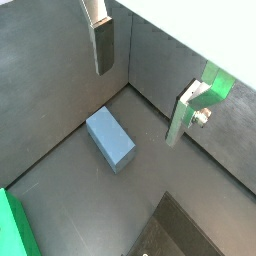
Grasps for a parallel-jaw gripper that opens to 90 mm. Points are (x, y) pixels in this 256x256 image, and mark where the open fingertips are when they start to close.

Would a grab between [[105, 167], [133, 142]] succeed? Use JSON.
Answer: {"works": true}

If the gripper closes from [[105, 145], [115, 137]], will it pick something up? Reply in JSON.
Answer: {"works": false, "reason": "too_narrow"}

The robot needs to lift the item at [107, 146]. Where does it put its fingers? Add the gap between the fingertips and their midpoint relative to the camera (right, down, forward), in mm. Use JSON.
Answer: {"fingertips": [[93, 155], [124, 127]], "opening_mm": 81, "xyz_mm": [-32, 18, 328]}

